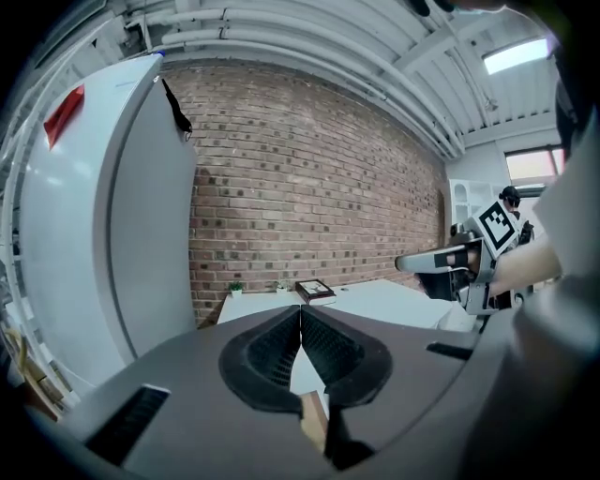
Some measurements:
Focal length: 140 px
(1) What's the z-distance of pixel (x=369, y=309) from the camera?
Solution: 627 mm
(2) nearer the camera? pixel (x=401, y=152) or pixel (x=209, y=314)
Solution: pixel (x=209, y=314)
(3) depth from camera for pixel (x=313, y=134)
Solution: 844 mm
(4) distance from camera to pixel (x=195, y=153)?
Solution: 533 mm
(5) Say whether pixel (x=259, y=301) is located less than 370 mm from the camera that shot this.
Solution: no
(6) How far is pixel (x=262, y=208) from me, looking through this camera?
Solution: 772 mm
